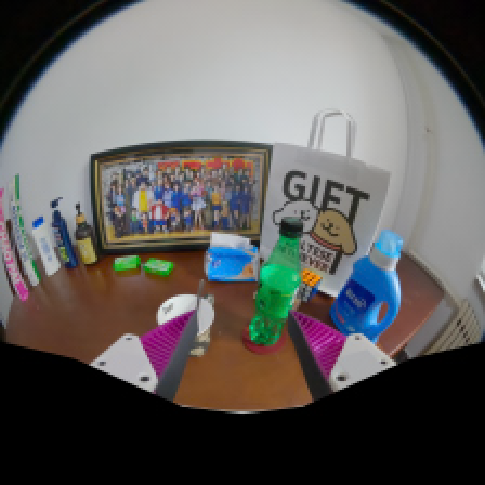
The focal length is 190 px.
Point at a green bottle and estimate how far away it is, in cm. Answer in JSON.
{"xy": [280, 278], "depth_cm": 24.9}
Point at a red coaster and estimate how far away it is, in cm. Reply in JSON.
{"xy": [258, 349], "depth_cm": 31.8}
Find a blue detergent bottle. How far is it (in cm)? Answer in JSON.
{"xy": [373, 282], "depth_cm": 27.6}
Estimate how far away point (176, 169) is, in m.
0.53
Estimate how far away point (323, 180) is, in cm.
39.0
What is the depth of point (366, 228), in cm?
34.6
